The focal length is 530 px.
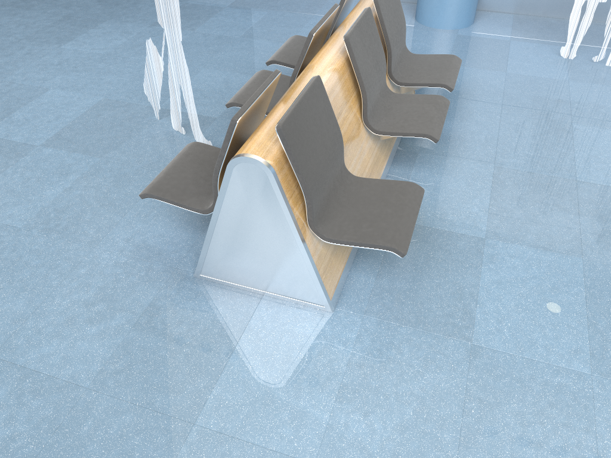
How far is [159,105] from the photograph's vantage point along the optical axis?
3742mm

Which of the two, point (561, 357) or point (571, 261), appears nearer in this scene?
point (561, 357)

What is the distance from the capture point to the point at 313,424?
2059 mm

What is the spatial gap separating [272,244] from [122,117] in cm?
217

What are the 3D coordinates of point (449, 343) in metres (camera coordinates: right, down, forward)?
(0.64, 0.51, 2.35)

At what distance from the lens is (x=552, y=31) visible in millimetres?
5149

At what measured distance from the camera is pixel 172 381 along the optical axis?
2.20m

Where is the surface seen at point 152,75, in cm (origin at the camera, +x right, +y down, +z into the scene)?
(-104, -105, 361)

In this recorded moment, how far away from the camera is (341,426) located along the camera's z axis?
6.73 feet

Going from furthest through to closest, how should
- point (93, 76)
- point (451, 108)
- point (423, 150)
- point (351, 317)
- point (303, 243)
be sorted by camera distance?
1. point (93, 76)
2. point (451, 108)
3. point (423, 150)
4. point (351, 317)
5. point (303, 243)

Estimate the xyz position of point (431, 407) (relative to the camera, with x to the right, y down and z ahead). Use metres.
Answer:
(0.50, 0.71, 2.11)

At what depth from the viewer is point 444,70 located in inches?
139

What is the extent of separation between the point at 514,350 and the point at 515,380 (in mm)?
155

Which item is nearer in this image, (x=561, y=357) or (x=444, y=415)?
(x=444, y=415)

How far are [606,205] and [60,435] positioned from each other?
3.04 meters

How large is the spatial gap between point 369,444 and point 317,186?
105 centimetres

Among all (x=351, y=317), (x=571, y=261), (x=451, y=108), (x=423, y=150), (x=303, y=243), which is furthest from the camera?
(x=451, y=108)

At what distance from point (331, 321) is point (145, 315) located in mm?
868

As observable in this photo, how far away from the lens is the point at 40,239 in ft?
9.45

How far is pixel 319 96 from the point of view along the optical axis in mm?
2349

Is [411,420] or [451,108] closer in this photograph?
[411,420]

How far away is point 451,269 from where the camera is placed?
2.70m

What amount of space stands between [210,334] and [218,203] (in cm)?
60
